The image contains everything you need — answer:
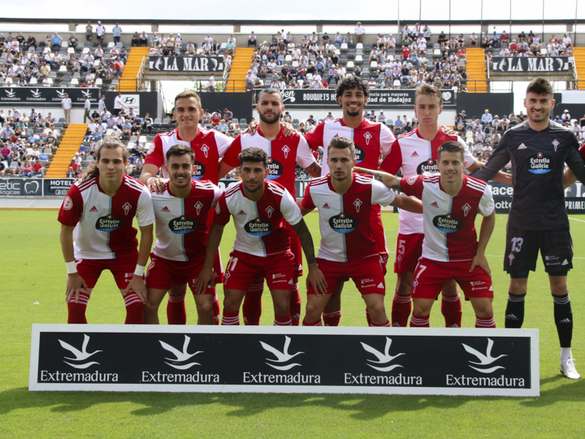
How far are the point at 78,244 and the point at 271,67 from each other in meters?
40.9

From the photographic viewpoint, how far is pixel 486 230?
19.5ft

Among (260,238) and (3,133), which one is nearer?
(260,238)

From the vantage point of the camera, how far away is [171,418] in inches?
190

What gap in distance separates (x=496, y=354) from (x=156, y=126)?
122ft

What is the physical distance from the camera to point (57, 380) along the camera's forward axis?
216 inches

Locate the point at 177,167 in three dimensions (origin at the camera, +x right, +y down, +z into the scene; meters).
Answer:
(-0.96, -0.43, 6.17)

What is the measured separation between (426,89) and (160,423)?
371 cm

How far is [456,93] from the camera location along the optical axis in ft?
133

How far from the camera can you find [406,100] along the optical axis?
134ft

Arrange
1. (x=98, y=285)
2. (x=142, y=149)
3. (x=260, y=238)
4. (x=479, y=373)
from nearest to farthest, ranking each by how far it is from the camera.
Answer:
(x=479, y=373)
(x=260, y=238)
(x=98, y=285)
(x=142, y=149)

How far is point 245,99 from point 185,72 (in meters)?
7.02

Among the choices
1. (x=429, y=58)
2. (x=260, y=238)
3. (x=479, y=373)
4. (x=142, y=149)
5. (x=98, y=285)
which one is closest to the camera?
(x=479, y=373)

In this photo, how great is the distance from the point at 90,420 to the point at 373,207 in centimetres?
300

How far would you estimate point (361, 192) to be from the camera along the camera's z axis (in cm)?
617

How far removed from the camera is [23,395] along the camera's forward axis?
539 cm

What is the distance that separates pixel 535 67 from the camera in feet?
141

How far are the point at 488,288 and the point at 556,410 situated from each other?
4.12 ft

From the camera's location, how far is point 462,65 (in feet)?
144

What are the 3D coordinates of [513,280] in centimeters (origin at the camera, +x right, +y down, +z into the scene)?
(185, 52, 595)

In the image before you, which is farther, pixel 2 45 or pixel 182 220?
pixel 2 45

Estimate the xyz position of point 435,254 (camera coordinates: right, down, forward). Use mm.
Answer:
(1195, 296, 5991)

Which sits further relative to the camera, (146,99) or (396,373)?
(146,99)
